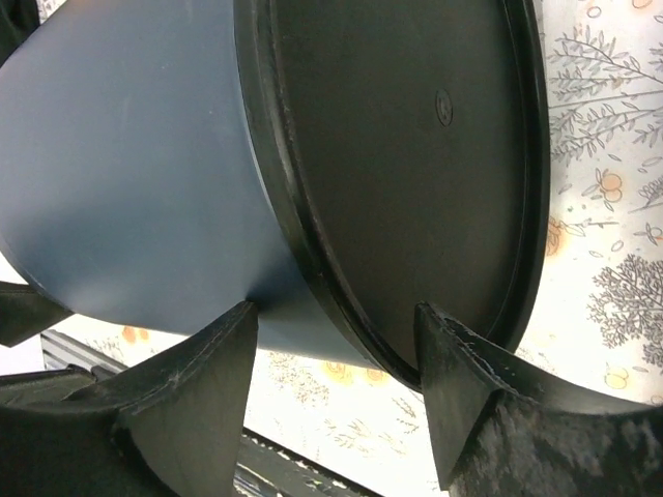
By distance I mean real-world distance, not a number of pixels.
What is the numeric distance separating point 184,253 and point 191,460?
7.8 centimetres

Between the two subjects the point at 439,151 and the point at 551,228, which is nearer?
the point at 439,151

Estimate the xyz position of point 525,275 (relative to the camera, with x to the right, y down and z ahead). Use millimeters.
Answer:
(98, 14, 224)

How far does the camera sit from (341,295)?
12.3cm

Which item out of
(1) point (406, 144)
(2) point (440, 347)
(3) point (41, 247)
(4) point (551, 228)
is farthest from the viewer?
(4) point (551, 228)

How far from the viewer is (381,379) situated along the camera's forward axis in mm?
374

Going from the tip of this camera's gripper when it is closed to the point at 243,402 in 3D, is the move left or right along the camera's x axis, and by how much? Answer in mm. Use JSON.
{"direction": "left", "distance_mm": 26}

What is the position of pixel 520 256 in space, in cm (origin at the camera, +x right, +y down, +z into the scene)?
(9.8, 0.4, 23.1)

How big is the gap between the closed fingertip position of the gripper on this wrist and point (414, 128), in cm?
7.7

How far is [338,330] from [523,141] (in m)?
0.180

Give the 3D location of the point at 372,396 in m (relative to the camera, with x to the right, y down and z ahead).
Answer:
(0.035, 0.127, 0.382)

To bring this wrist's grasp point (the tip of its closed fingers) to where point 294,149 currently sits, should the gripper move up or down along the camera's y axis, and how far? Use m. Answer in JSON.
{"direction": "up", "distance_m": 0.045}

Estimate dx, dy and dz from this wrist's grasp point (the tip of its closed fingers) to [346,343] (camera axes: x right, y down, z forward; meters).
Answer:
(0.003, 0.008, -0.016)

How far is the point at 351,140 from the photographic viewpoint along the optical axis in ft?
0.477

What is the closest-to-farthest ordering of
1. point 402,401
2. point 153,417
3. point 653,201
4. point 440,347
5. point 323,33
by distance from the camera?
point 153,417
point 440,347
point 323,33
point 653,201
point 402,401

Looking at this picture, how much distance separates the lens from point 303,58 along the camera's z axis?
13.1 cm

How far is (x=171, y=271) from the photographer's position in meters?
0.157

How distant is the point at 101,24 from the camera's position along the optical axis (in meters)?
0.145

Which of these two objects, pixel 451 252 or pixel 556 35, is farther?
pixel 556 35

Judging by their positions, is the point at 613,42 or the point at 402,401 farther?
the point at 402,401

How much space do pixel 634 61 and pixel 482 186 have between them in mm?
126

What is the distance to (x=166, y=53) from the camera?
0.407 feet

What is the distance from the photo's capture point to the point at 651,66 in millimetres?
239

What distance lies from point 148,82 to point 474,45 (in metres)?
0.157

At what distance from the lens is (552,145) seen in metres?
0.273
